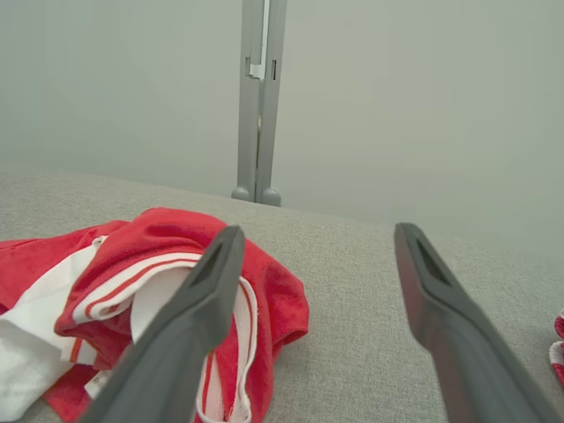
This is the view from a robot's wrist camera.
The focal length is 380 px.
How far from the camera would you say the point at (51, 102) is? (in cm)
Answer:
82 cm
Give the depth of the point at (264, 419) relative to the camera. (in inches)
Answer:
9 in
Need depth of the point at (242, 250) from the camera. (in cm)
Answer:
11 cm
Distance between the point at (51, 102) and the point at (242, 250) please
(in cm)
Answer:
89 cm
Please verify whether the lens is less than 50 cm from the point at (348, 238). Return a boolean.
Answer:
True
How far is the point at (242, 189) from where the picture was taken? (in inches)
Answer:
32 in
